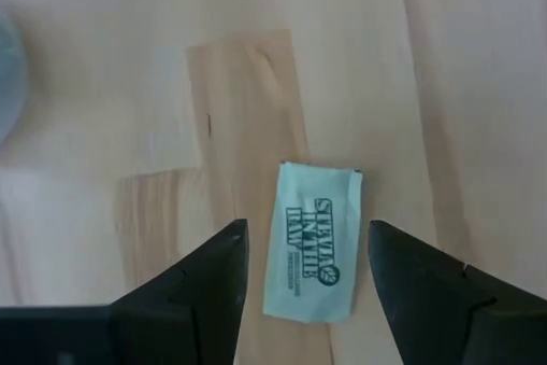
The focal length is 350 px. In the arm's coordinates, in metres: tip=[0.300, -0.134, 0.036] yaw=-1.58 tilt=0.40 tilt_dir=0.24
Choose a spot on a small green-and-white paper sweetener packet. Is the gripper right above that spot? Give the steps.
Small green-and-white paper sweetener packet: pixel (316, 213)
Spot straight below the gripper: (311, 226)
Gap right in the image ~ 0.002 m
Gap up in the image ~ 0.005 m
Image right, in the arm's axes = (cos(yaw), sin(yaw)) = (cos(-1.58), sin(-1.58)) = (-0.009, -1.000)
Image up, in the arm's axes = (-sin(yaw), cos(yaw)) = (1.000, -0.009)
Move = gap right * image right + gap up * image up = 0.002 * (-0.009, -1.000) + 0.005 * (1.000, -0.009) = (0.005, -0.002) m
New position = tip + move = (0.300, -0.134) + (0.005, -0.002) = (0.305, -0.136) m
Length of the move = sqrt(0.005**2 + (-0.002)**2) = 0.005 m
Lined up (within 0.02 m)? 0.005 < 0.02, so yes
